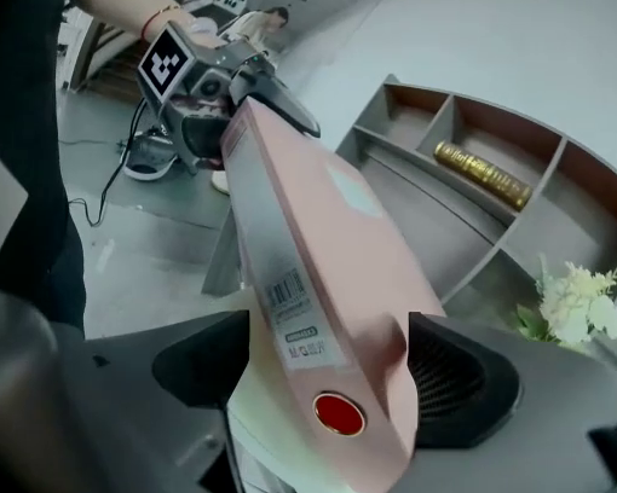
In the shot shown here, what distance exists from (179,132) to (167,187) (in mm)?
1042

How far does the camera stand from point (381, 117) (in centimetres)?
59.0

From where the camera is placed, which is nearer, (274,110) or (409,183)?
(274,110)

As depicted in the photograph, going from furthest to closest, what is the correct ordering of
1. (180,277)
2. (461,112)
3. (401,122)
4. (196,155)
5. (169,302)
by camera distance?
(180,277) → (169,302) → (401,122) → (461,112) → (196,155)

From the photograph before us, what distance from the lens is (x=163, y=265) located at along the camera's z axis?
0.872 meters

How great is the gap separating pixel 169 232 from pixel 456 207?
1.180 meters

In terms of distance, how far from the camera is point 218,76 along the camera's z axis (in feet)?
0.337

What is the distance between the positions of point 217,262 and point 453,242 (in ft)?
3.017

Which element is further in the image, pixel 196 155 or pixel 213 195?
pixel 213 195

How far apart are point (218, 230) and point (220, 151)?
86.1 cm

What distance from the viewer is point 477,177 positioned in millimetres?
253

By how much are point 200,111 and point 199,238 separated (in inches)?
36.14

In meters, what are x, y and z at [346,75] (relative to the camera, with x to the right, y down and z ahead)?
(0.232, -1.134, 0.895)

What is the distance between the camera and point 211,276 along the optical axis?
86.8cm

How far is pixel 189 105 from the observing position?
0.120 metres

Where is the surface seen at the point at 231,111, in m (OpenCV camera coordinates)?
(-0.086, -0.142, 0.160)

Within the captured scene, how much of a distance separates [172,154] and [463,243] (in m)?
1.544

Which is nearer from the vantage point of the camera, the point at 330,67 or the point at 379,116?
the point at 379,116

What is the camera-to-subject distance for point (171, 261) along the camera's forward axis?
0.912m

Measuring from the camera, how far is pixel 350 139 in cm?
62.2

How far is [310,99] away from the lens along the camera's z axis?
1222mm

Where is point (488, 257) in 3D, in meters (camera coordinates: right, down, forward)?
(0.332, 0.031, 0.251)

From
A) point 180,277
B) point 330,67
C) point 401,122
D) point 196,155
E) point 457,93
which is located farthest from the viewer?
point 330,67
